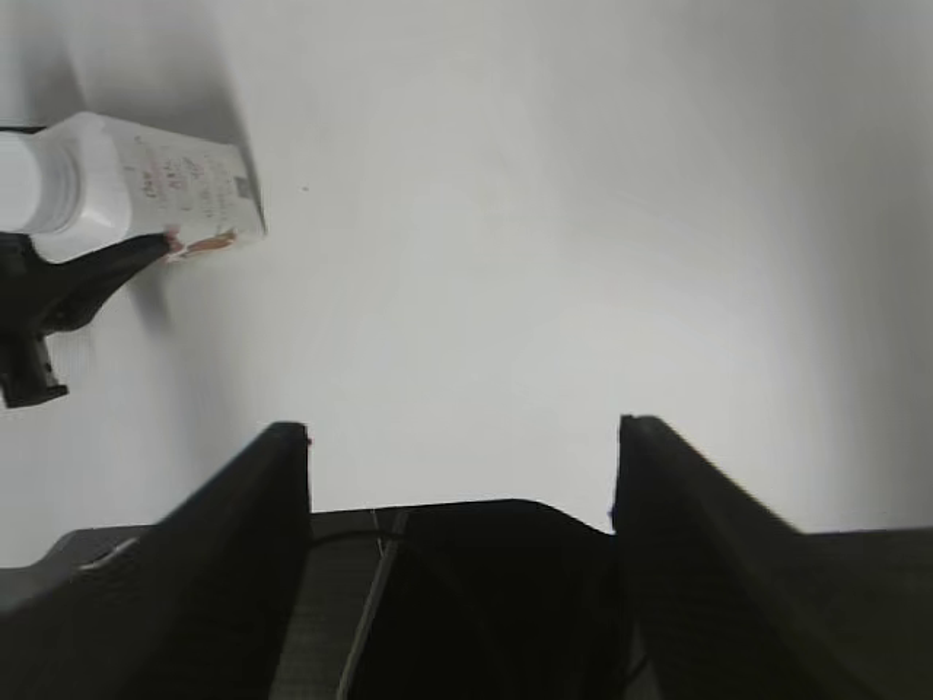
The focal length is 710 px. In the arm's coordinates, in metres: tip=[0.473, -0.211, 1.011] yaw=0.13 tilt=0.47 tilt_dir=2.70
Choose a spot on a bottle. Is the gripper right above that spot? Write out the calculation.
Bottle: at (139, 181)
Spot straight below the gripper: (648, 296)
Gap right in the image ≈ -0.202 m
Gap up in the image ≈ 0.052 m
Image right, in the arm's axes = (cos(yaw), sin(yaw)) = (cos(0.13), sin(0.13)) = (0.992, 0.130)
Image up, in the arm's axes = (-sin(yaw), cos(yaw)) = (-0.130, 0.992)
Move = gap right * image right + gap up * image up = -0.202 * (0.992, 0.130) + 0.052 * (-0.130, 0.992) = (-0.207, 0.025) m
Target = tip + move = (0.473, -0.211) + (-0.207, 0.025) = (0.266, -0.186) m
Distance to move = sqrt((-0.207)^2 + 0.025^2) = 0.209 m
Lined up (within 0.02 m)? 0.209 >= 0.02, so no
